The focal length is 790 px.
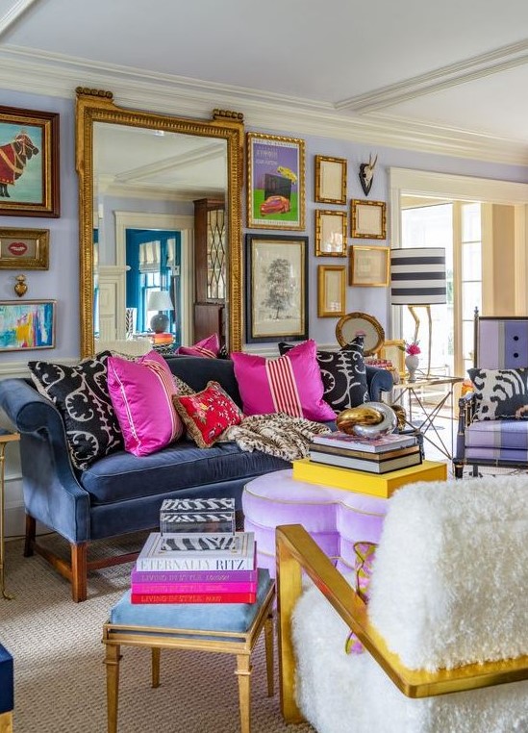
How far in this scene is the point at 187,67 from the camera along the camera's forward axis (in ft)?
14.2

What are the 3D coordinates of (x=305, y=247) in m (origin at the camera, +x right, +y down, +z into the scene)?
(0.28, -0.80, 5.33)

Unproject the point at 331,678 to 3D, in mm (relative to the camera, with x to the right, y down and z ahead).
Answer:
(158, 733, 1851)

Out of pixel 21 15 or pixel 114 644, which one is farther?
pixel 21 15

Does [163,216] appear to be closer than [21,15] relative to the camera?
No

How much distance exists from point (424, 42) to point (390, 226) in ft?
6.55

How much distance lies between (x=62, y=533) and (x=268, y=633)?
4.57 ft

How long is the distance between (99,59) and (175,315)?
4.84 feet

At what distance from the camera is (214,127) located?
4.79 meters

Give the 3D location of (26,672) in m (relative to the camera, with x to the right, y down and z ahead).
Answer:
(-0.79, 1.02, 2.62)

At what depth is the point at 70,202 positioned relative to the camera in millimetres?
4312

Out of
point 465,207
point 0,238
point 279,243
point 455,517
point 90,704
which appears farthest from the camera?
point 465,207

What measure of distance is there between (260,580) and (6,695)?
762mm

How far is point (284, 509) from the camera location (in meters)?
2.86

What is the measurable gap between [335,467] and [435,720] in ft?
5.07

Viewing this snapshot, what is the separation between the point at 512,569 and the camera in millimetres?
1378

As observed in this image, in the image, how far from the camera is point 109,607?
317 cm

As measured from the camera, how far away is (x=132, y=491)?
3.42 metres

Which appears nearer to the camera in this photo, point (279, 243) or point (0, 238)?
point (0, 238)

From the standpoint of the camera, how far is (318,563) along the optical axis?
1870 millimetres

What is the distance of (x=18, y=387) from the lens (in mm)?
3678

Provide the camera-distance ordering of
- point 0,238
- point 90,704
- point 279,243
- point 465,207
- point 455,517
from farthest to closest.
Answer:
1. point 465,207
2. point 279,243
3. point 0,238
4. point 90,704
5. point 455,517

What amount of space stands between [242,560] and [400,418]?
8.69ft
